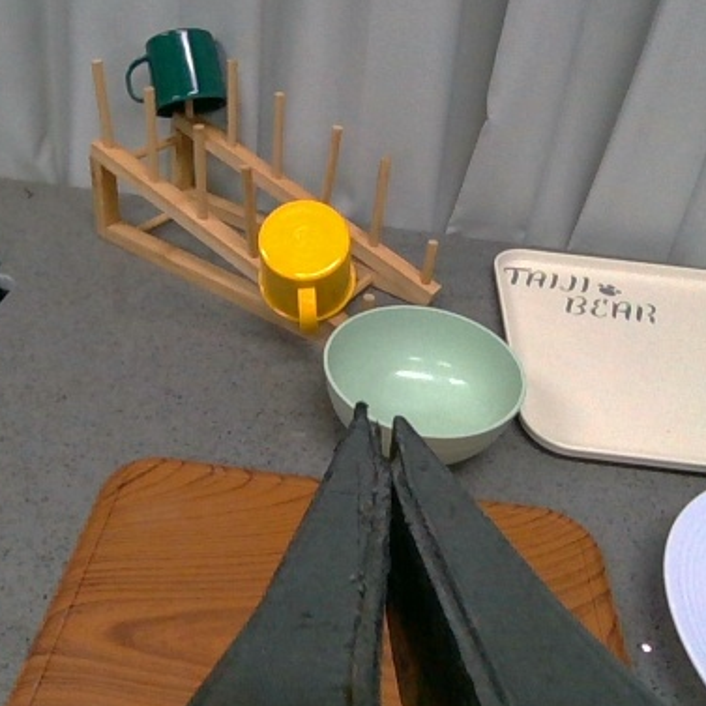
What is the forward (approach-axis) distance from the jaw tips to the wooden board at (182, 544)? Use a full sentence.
Along the gripper's pointing direction, the wooden board at (182, 544) lies ahead of the fingertips by 22.2 centimetres.

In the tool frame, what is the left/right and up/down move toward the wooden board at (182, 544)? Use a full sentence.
To center the wooden board at (182, 544) on the tool axis, the gripper moves 7.7 centimetres left and 26.6 centimetres down.

